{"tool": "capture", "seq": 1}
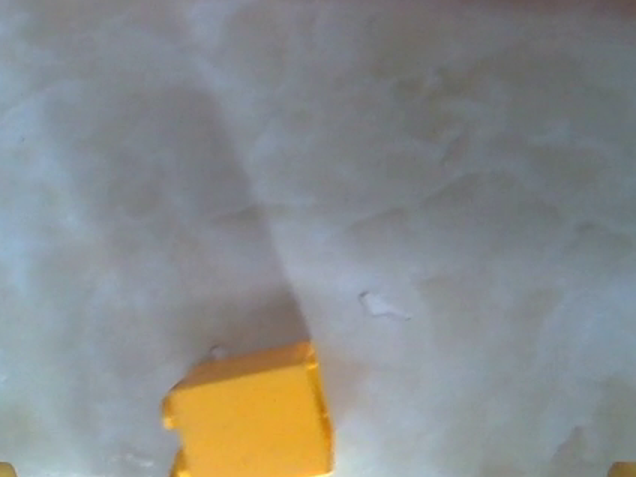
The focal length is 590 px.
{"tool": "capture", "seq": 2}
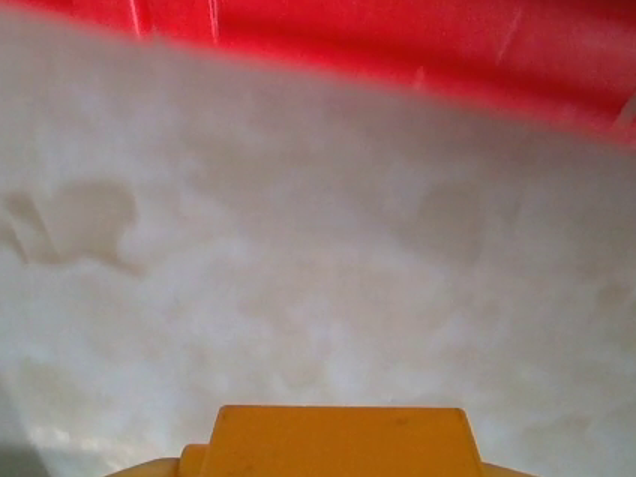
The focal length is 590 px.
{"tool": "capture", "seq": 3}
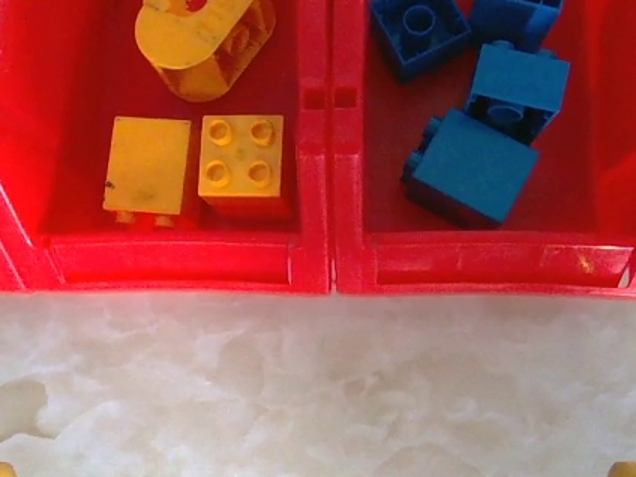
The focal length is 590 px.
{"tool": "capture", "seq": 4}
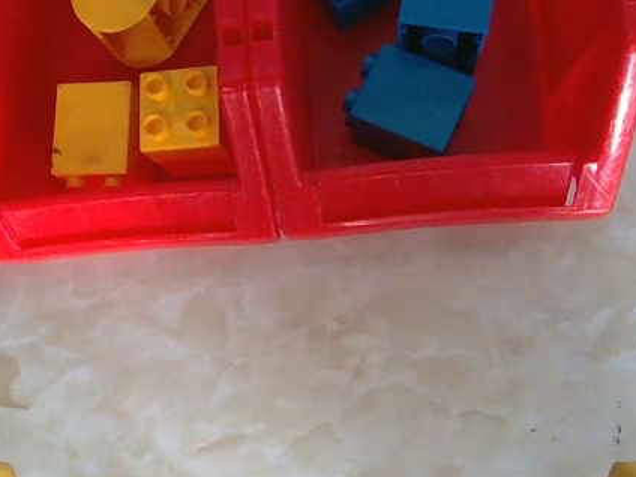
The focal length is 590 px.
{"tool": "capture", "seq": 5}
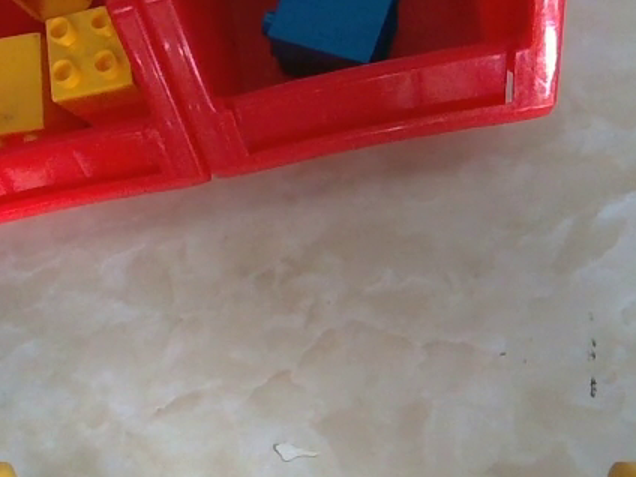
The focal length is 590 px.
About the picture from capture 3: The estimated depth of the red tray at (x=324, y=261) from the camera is 21.1 centimeters.
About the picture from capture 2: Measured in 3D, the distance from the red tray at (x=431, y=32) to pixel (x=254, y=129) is 6.0 centimeters.
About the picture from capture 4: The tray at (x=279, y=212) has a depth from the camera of 21.5 centimeters.
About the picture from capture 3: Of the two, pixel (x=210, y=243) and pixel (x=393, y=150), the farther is pixel (x=393, y=150).
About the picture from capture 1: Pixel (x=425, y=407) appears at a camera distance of 18.5 centimeters.
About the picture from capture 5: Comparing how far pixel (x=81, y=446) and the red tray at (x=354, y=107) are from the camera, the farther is pixel (x=81, y=446).
